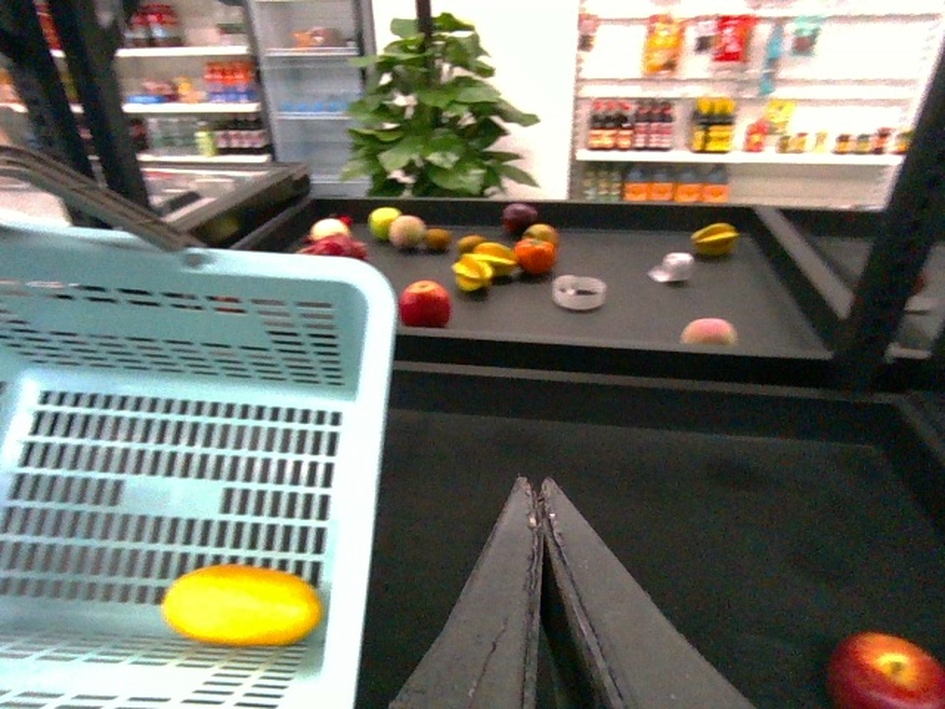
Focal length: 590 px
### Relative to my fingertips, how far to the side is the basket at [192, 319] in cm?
Just about 21.0 centimetres to the left.

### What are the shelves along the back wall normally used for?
They are used to store and display goods such as drinks and snacks.

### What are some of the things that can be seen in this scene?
Fruit, a basket, a plant, bottles, shelves and gripper jaws

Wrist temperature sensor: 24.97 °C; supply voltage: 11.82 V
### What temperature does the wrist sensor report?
24.97 °C

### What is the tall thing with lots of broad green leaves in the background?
It is a leafy plant.

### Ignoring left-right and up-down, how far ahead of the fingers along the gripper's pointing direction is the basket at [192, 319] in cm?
Looks like 30.2 centimetres.

